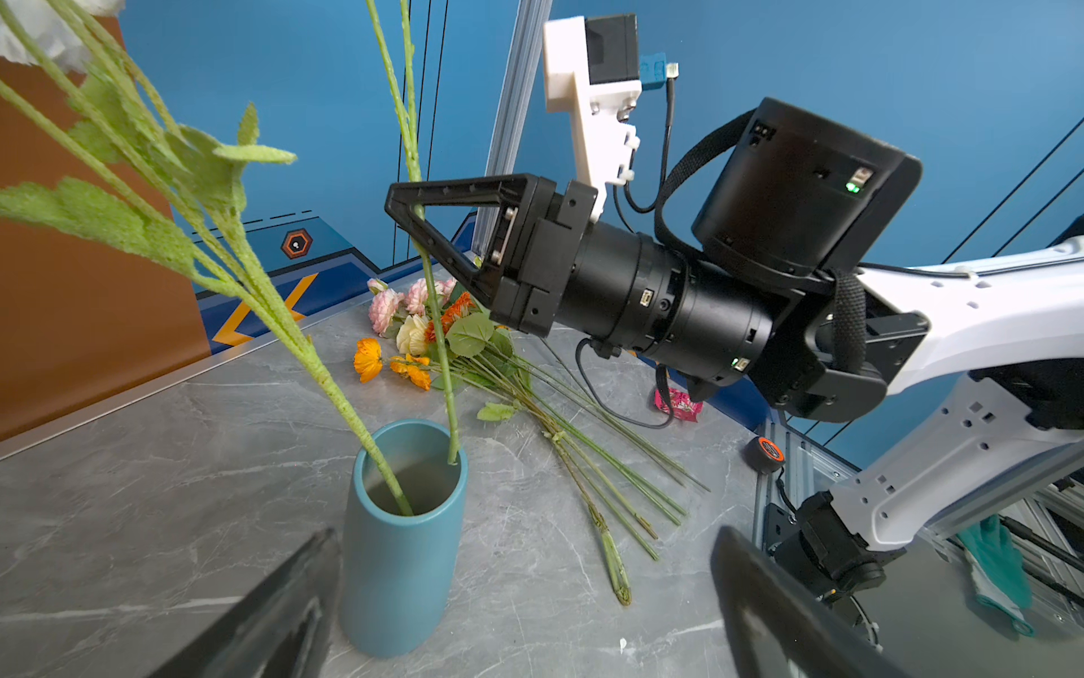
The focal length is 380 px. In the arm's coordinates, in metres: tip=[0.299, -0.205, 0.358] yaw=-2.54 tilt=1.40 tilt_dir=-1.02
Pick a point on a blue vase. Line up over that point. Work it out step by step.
Blue vase: pixel (401, 552)
Going straight down, the gripper lands: below the picture
Gap right in the picture ≈ -0.035 m
Gap up in the picture ≈ 0.068 m
Picture right, in the arm's axes = (cos(yaw), sin(yaw)) = (cos(-2.54), sin(-2.54)) = (-0.824, -0.566)
Picture up, in the arm's axes = (-sin(yaw), cos(yaw)) = (0.566, -0.824)
Move = gap right * picture right + gap up * picture up = -0.035 * (-0.824, -0.566) + 0.068 * (0.566, -0.824) = (0.067, -0.036) m
Target = tip + move = (0.299, -0.205) + (0.067, -0.036) = (0.366, -0.241) m
Distance to move = sqrt(0.067^2 + (-0.036)^2) = 0.076 m
Lined up before moving (within 0.02 m)? 0.076 >= 0.02, so no
